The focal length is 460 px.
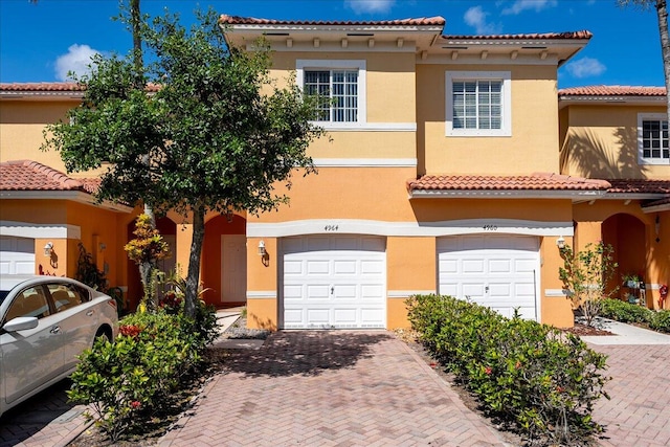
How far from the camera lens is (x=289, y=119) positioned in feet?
25.5

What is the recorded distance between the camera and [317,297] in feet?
39.3

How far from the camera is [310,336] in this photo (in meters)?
11.2

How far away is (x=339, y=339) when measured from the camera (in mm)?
10766

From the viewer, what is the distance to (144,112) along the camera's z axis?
21.5 ft

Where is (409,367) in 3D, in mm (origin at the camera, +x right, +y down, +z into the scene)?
(1344, 2593, 8336)

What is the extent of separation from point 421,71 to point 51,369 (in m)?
10.8

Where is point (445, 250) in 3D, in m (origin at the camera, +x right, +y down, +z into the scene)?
(2.88, 0.71, 12.10)

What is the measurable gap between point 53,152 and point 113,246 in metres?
3.67

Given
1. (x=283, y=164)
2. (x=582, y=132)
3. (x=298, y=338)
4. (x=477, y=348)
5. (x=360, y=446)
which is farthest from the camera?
(x=582, y=132)

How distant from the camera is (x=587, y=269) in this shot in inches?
474

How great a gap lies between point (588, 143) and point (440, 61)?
19.6ft

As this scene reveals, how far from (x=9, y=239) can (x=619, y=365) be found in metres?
14.0

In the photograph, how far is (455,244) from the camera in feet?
39.8

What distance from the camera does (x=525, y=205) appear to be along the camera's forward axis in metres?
11.9

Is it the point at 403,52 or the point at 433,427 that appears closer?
the point at 433,427

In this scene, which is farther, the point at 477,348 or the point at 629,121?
the point at 629,121

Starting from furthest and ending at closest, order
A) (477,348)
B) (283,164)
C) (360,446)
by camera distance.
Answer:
(283,164) → (477,348) → (360,446)

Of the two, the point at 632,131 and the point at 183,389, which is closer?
the point at 183,389

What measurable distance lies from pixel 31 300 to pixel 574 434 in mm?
7017

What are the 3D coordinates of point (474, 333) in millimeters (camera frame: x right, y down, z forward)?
(2031, 1598, 6750)

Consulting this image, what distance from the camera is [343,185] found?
11898 mm

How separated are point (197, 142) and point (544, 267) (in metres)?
9.28
